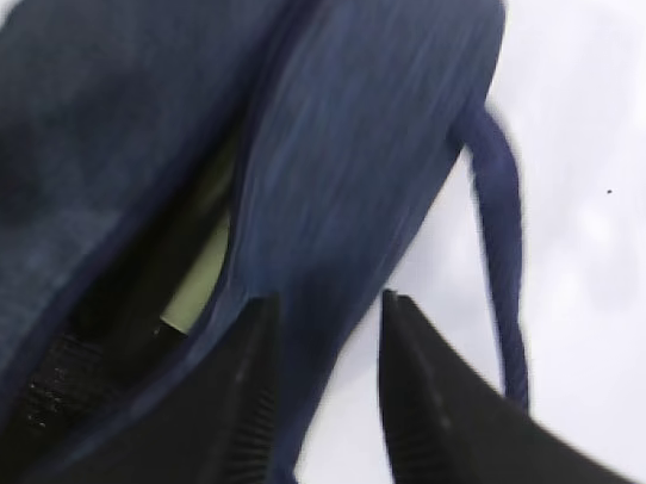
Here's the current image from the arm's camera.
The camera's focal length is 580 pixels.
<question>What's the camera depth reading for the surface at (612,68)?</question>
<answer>389 mm</answer>
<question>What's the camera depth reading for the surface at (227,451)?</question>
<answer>70 mm</answer>
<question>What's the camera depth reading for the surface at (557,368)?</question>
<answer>375 mm</answer>
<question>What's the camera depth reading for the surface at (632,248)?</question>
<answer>391 mm</answer>
